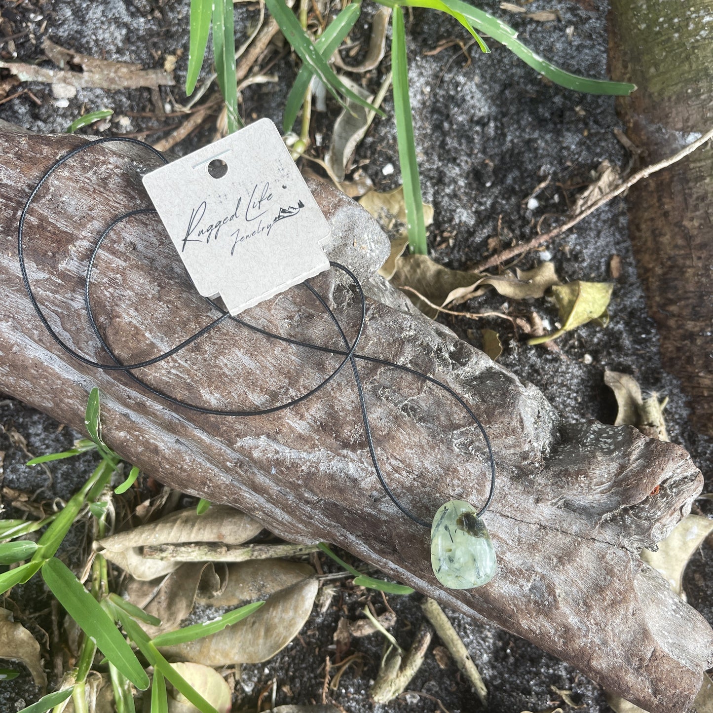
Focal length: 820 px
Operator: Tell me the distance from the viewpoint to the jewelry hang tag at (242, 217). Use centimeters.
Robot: Somewhere near 29 centimeters.
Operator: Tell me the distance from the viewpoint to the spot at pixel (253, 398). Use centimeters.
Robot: Somewhere near 29 centimeters.
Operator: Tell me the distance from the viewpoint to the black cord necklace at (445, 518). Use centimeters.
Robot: Somewhere near 28 centimeters.
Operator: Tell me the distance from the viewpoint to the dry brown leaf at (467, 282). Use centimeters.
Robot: Somewhere near 36 centimeters.
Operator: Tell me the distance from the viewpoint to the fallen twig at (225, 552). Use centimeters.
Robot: Somewhere near 34 centimeters.
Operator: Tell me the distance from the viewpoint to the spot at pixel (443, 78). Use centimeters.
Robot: Somewhere near 38 centimeters.
